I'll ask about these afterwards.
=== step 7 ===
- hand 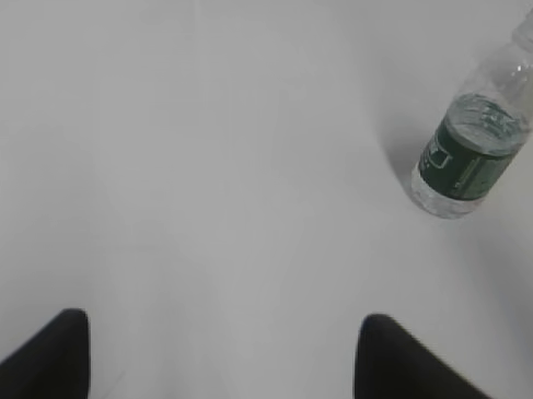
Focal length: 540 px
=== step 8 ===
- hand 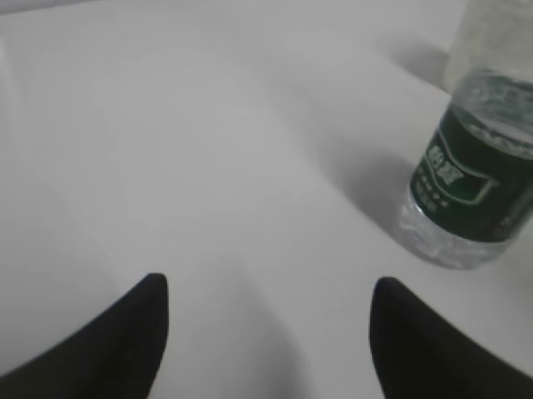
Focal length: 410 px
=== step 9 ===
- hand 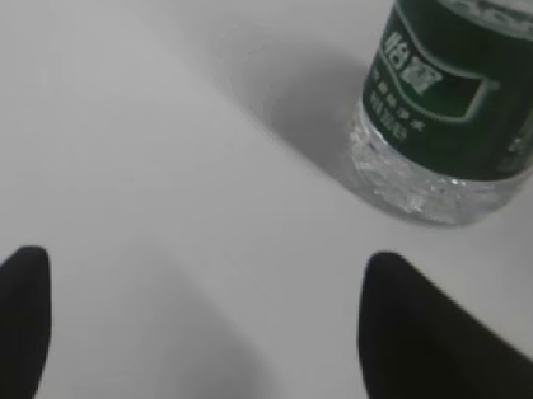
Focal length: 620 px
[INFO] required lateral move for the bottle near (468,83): Right.
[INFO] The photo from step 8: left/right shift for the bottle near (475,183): 0.084 m to the right.
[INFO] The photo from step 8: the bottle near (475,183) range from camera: 0.172 m.
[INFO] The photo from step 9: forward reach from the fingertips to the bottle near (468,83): 0.052 m.
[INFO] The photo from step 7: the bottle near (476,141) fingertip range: 0.321 m.
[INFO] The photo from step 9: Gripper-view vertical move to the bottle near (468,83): Up.
